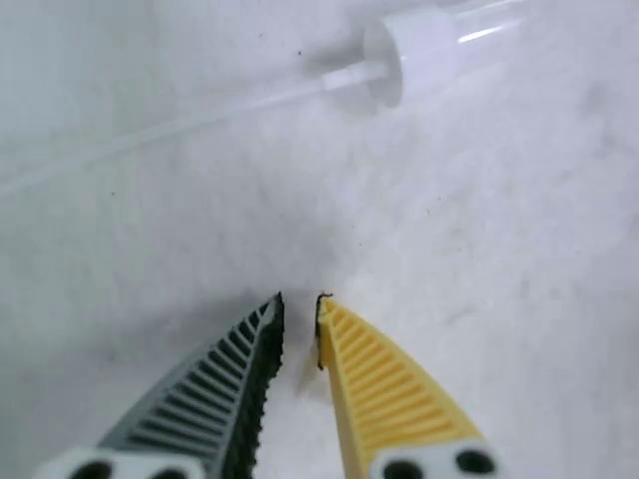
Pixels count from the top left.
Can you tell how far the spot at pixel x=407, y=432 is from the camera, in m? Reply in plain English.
The distance from the camera to the spot at pixel x=407, y=432 is 0.089 m.

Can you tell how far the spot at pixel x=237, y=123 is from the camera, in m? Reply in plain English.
The distance from the camera to the spot at pixel x=237, y=123 is 0.148 m.

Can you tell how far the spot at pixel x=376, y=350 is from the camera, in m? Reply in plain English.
The distance from the camera to the spot at pixel x=376, y=350 is 0.109 m.

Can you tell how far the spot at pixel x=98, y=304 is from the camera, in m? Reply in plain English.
The distance from the camera to the spot at pixel x=98, y=304 is 0.138 m.

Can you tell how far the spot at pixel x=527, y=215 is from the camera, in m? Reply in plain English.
The distance from the camera to the spot at pixel x=527, y=215 is 0.151 m.

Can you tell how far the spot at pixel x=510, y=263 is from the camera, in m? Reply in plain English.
The distance from the camera to the spot at pixel x=510, y=263 is 0.149 m.

